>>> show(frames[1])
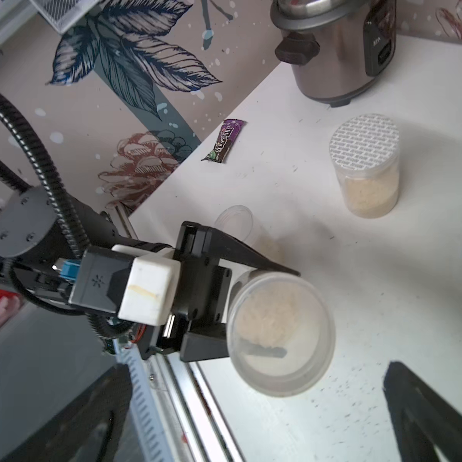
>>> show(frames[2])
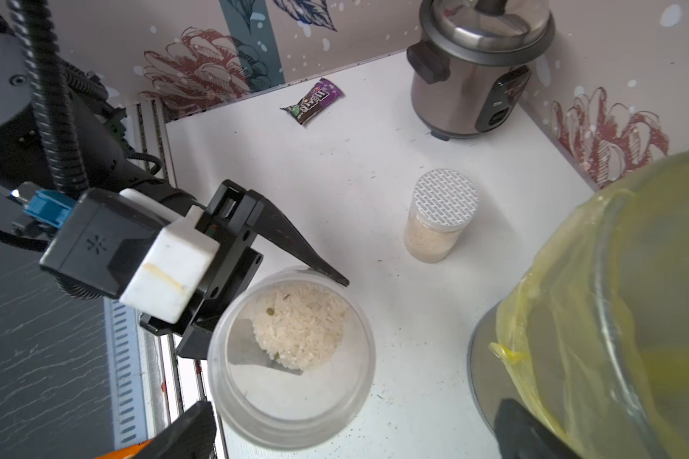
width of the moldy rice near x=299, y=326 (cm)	5.8
